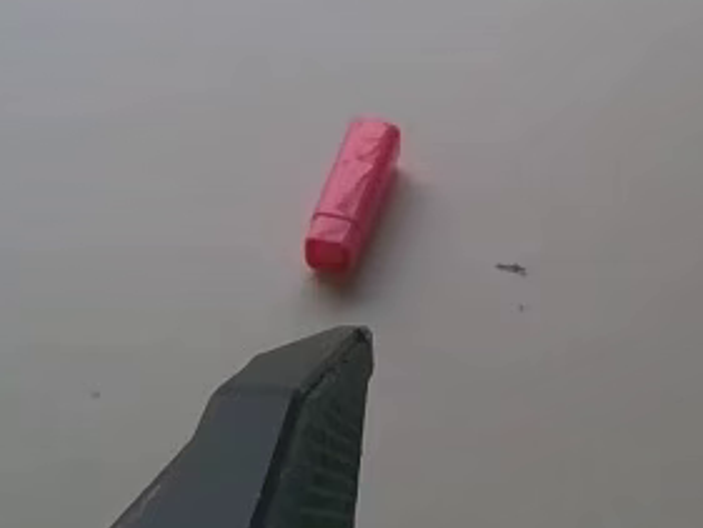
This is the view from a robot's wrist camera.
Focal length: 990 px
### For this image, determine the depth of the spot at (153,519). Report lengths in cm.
~7.0 cm

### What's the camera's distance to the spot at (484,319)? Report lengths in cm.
~17.8 cm

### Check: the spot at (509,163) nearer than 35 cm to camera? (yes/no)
yes

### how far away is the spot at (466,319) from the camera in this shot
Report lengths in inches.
~7.0 in

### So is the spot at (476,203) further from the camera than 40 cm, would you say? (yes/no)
no

